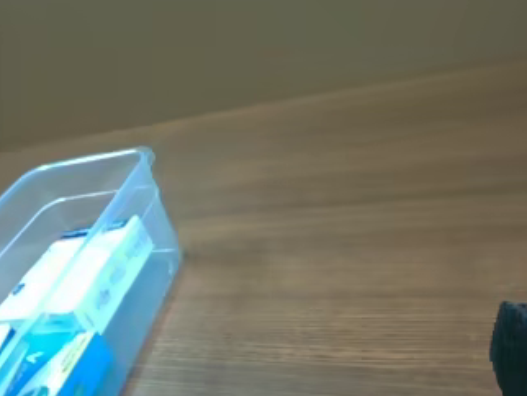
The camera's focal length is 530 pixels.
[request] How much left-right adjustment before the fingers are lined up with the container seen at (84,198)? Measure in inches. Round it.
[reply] left 6 inches
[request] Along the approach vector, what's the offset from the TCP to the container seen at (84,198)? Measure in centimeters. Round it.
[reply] 31 centimeters
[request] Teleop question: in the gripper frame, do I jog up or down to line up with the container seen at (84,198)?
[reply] down
